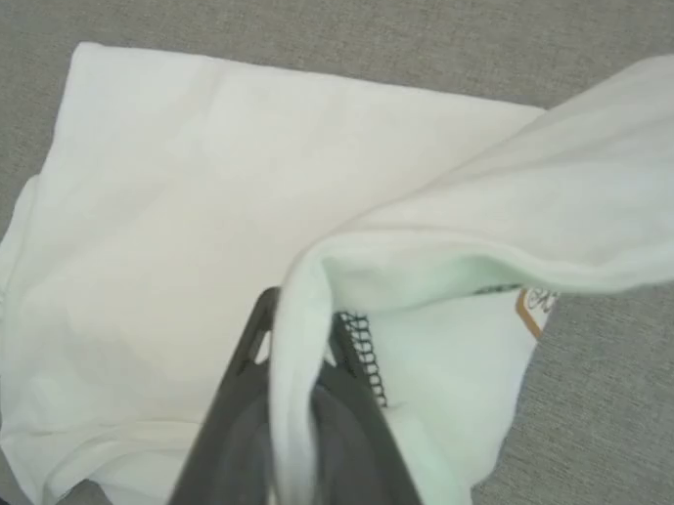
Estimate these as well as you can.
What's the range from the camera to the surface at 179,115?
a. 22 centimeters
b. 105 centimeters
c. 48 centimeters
a
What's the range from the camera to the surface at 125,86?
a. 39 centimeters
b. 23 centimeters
b
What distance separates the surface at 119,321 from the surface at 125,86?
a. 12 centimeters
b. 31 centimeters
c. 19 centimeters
a
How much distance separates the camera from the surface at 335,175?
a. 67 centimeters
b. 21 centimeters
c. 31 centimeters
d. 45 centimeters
b
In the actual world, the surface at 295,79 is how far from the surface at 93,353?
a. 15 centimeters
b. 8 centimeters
a
